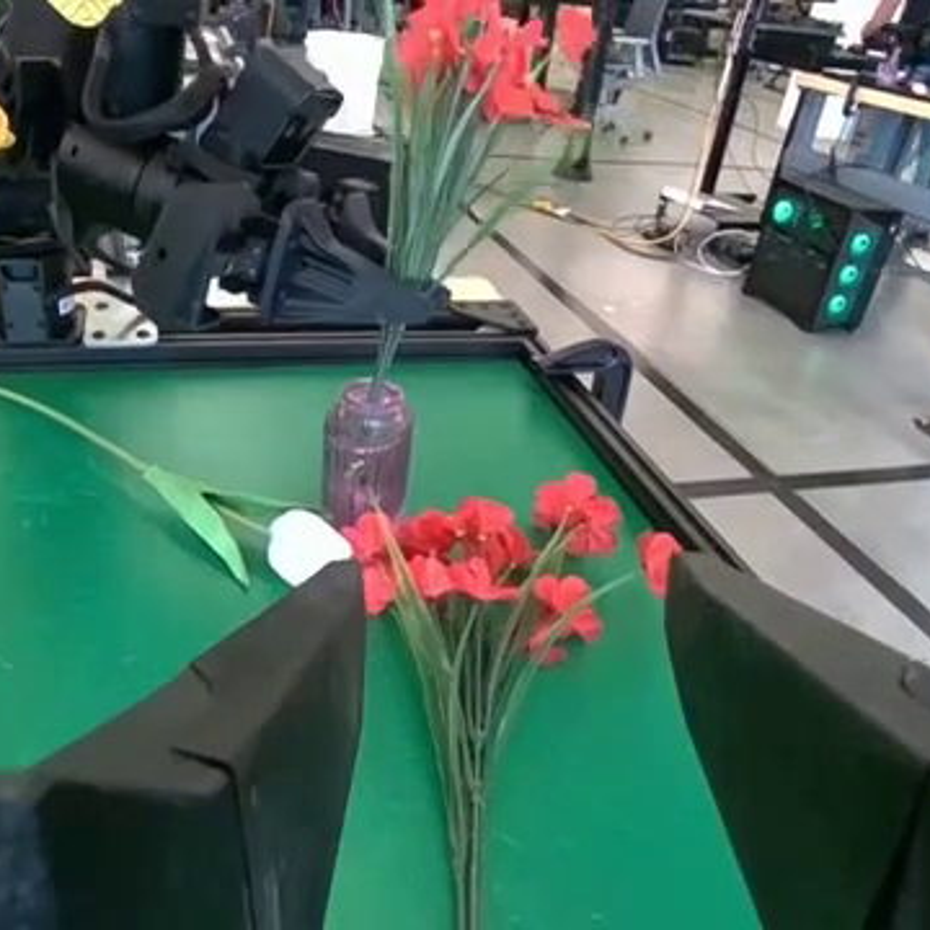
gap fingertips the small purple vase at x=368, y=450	30.3 centimeters
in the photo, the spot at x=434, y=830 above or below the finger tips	below
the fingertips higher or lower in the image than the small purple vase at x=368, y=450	lower
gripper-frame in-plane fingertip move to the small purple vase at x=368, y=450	3.7 centimeters to the left, 8.4 centimeters down
